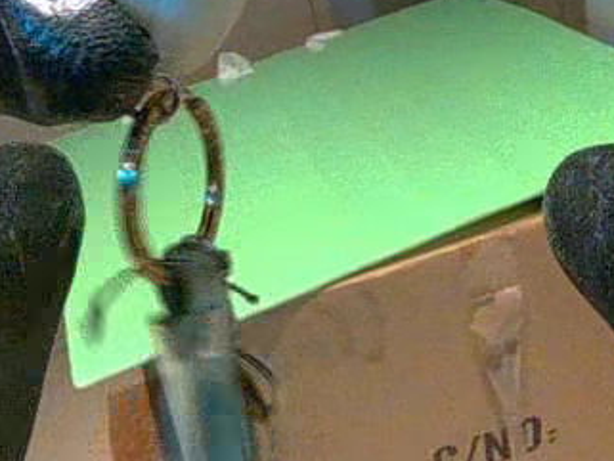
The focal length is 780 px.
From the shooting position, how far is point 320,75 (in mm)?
876

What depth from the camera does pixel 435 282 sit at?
62.7 centimetres

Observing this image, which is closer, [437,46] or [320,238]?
[320,238]

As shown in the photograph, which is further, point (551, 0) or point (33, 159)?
point (551, 0)

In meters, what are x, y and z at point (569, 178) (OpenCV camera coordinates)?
(0.034, -0.007, 0.101)

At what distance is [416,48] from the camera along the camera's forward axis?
0.872 meters

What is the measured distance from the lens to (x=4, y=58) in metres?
0.104

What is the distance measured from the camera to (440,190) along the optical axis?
0.669 meters

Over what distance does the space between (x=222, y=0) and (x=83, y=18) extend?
0.022 metres

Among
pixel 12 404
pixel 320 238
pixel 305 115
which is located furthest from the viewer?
pixel 305 115

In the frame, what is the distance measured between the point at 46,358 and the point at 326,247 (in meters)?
0.551

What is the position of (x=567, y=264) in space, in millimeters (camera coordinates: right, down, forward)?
(34, 4, 104)

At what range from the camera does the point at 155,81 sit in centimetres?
11.1

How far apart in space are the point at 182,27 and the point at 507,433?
0.699m

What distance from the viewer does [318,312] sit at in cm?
61.9

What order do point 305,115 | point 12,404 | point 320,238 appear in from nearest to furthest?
point 12,404 → point 320,238 → point 305,115

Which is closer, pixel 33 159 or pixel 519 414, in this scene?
pixel 33 159

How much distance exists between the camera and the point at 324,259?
0.629 metres

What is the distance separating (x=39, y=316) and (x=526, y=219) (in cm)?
58.2

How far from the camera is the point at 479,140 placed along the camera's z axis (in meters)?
0.723

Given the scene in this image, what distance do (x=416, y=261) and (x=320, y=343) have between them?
0.103 metres

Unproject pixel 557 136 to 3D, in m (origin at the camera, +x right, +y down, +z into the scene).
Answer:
(0.226, -0.086, 0.701)
